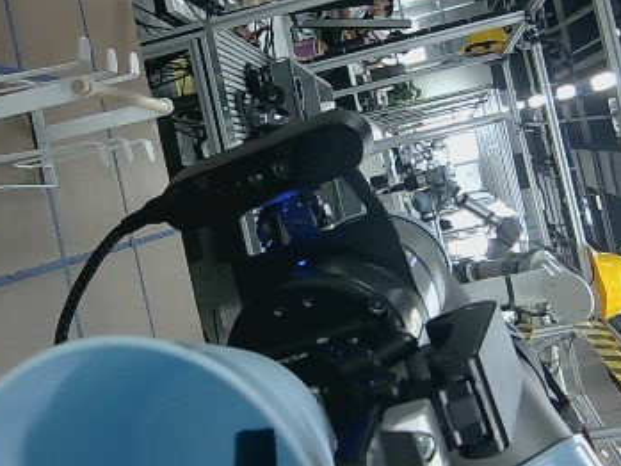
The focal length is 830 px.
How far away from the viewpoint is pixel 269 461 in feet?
0.48

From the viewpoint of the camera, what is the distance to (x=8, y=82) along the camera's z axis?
932 millimetres

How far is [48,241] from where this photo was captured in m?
0.98

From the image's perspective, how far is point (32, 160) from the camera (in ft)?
3.19

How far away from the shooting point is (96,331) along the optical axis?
1061 mm

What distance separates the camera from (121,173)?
1246 mm

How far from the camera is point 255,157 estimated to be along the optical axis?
1.042ft

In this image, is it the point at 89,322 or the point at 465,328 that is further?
the point at 89,322

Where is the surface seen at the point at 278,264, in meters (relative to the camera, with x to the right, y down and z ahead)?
(-0.013, 0.012, 0.328)

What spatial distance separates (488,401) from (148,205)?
0.547 ft

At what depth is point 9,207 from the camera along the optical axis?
0.90m

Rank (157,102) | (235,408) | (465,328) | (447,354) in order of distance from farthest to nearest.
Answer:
(157,102), (465,328), (447,354), (235,408)

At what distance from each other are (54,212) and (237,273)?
2.400 feet

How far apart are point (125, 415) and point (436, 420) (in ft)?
0.27

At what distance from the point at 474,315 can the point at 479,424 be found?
59 mm

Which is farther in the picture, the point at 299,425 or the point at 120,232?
the point at 120,232

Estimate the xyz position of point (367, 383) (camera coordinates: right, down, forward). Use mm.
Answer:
(16, 43, 240)

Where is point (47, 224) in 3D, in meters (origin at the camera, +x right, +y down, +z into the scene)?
(-0.318, -0.009, 0.981)

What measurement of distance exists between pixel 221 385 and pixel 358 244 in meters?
0.13

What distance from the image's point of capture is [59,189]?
1030 mm

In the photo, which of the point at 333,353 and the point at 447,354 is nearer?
the point at 447,354

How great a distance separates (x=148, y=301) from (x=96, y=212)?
190 millimetres

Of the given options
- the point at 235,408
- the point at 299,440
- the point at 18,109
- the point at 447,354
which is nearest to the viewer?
the point at 299,440
